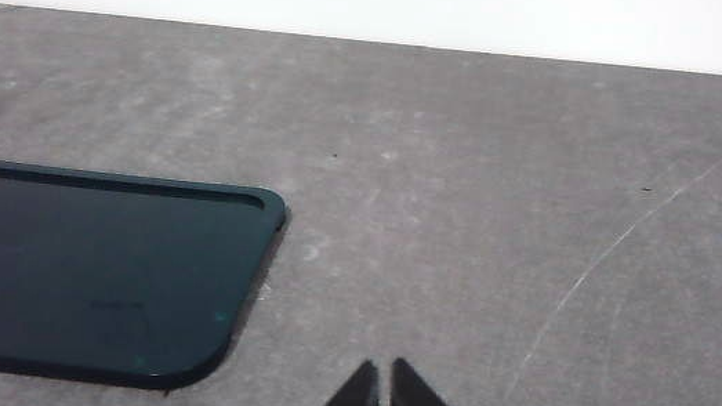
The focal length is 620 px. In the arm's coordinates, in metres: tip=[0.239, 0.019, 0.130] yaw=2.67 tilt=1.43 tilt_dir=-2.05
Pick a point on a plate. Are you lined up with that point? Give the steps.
Plate: at (82, 268)
Where the gripper would land if it went straight down: below the picture
Error right in the picture ≈ -0.154 m
Error up in the picture ≈ 0.182 m
Picture right, in the arm's axes = (cos(yaw), sin(yaw)) = (cos(2.67), sin(2.67)) = (-0.891, 0.454)
Picture up, in the arm's axes = (-sin(yaw), cos(yaw)) = (-0.454, -0.891)
Move = error right * picture right + error up * picture up = -0.154 * (-0.891, 0.454) + 0.182 * (-0.454, -0.891) = (0.055, -0.232) m
Target = tip + move = (0.239, 0.019) + (0.055, -0.232) = (0.294, -0.213) m
Length of the move = sqrt(0.055^2 + (-0.232)^2) = 0.238 m
Lined up (within 0.02 m)? 0.238 >= 0.02, so no
